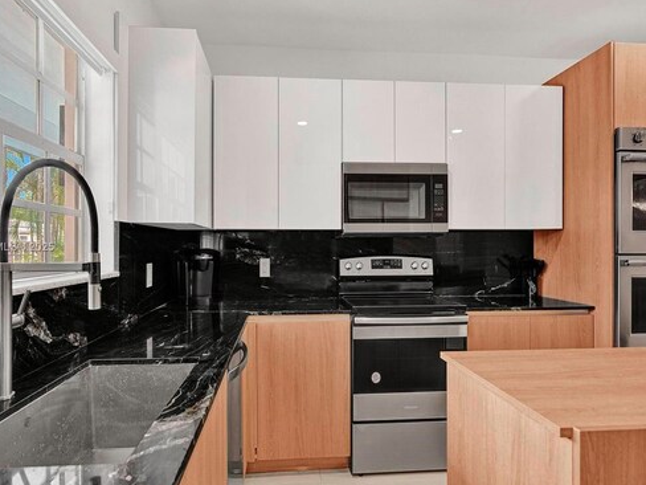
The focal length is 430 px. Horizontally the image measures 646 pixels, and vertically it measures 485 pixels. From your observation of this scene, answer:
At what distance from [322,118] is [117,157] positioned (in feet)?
4.00

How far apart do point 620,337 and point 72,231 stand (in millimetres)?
2810

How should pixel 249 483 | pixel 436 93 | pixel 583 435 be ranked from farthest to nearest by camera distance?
pixel 436 93
pixel 249 483
pixel 583 435

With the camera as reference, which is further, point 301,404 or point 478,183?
point 478,183

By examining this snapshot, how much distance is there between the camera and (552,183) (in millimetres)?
2799

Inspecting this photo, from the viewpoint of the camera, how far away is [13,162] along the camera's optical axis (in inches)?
53.3

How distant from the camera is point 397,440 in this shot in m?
2.33

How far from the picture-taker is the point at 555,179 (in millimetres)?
2800

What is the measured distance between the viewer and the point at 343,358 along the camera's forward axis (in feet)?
7.73

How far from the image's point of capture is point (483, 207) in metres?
2.77

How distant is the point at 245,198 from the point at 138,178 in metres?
0.67

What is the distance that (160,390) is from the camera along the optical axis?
130cm

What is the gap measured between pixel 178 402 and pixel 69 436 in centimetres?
42

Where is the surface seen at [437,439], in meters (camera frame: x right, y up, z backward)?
(0.63, -1.09, -2.36)

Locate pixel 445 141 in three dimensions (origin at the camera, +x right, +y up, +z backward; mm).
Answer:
(766, 636, -2715)

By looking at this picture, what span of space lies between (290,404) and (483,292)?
5.29 ft

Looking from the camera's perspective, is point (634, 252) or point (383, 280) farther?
point (383, 280)

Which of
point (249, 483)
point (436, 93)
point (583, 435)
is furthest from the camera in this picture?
point (436, 93)

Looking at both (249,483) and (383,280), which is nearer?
(249,483)

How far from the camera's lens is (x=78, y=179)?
103 centimetres

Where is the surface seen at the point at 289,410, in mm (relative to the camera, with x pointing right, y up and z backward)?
(-189, -924, -2331)

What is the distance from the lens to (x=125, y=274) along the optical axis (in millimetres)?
2024

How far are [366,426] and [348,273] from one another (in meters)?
0.99
